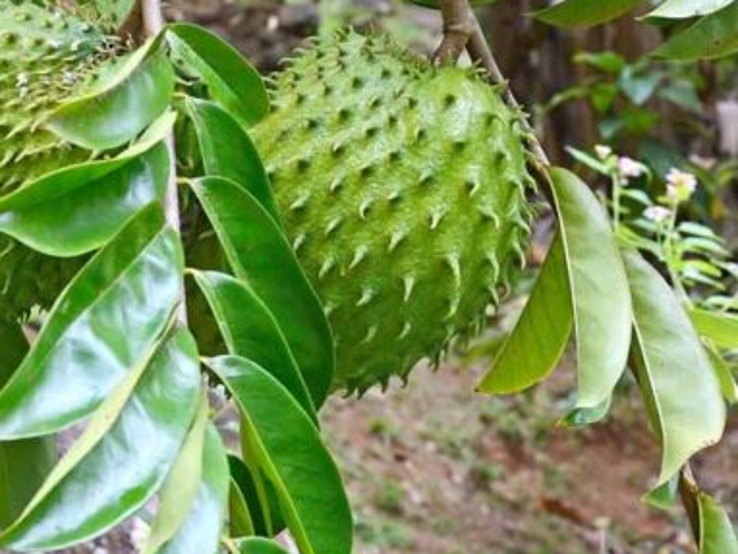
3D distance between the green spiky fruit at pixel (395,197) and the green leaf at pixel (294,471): 261 mm
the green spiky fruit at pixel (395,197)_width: 129 mm
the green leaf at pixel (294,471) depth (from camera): 919 mm
